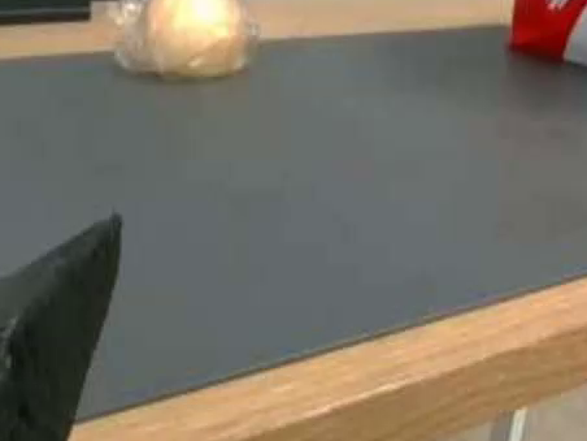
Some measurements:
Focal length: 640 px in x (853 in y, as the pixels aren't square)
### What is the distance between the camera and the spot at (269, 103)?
around 0.430m

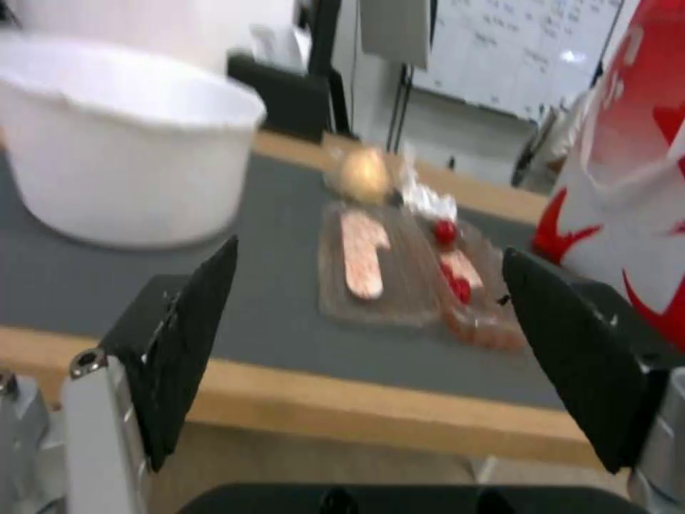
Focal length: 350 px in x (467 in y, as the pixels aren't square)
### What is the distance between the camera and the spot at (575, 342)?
around 0.092m

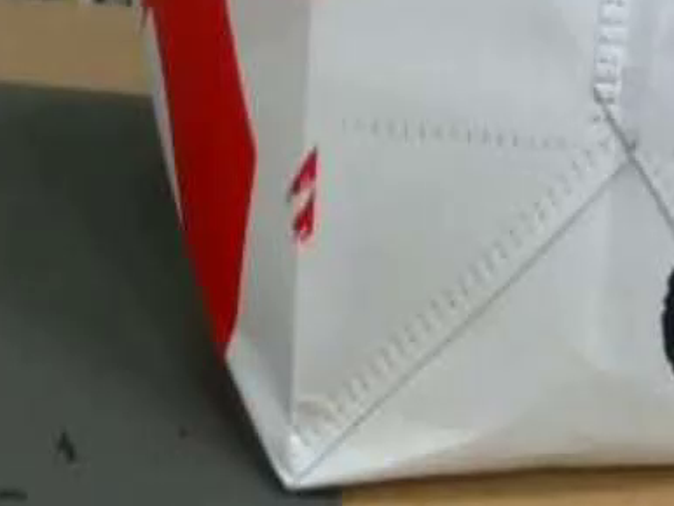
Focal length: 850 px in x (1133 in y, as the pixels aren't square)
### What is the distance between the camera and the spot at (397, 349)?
around 0.293m

